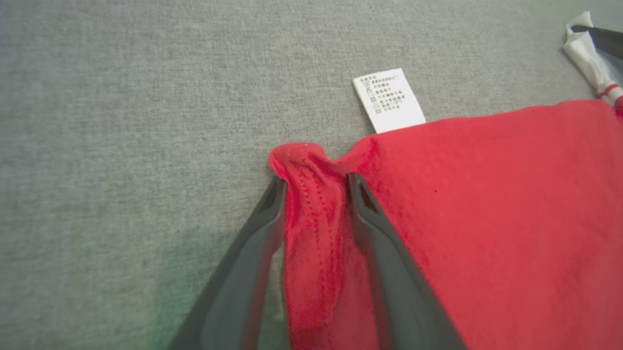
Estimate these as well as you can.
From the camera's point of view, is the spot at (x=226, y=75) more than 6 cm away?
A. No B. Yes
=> B. Yes
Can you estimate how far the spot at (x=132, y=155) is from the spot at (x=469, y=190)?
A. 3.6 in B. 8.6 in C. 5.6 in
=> C. 5.6 in
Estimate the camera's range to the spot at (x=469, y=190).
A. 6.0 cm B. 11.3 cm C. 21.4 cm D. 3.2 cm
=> B. 11.3 cm
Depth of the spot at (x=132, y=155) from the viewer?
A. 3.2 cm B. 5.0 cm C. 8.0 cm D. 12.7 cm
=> C. 8.0 cm
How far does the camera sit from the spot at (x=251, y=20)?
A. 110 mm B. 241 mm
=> A. 110 mm
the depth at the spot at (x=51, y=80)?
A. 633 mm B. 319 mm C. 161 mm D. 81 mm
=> D. 81 mm
